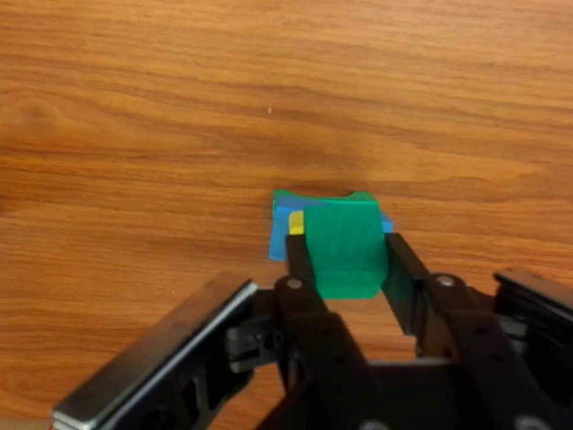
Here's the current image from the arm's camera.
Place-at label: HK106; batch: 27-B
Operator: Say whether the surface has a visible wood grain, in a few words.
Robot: Yes, it does.
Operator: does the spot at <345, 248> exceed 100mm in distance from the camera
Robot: yes
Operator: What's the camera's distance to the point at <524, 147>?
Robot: Looks like 260mm.
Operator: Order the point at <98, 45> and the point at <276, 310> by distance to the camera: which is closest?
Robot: The point at <276, 310>, it seems.
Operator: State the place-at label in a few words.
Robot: HK106
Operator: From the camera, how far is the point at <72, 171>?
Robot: Approximately 269mm.
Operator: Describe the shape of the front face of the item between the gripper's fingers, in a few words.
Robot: Roughly square
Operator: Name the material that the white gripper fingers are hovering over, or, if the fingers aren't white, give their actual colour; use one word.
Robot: Black
